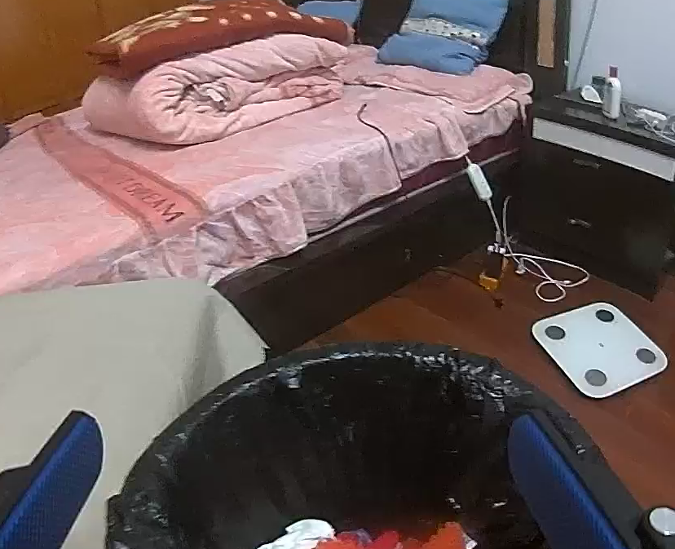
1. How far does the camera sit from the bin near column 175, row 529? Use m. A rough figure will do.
0.29 metres
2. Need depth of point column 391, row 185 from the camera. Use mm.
1241 millimetres
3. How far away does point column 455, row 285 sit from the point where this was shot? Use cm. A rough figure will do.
140 centimetres
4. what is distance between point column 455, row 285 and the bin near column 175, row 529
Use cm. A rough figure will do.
120 centimetres
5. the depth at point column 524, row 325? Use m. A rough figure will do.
1.22 metres
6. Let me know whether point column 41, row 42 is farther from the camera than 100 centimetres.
yes
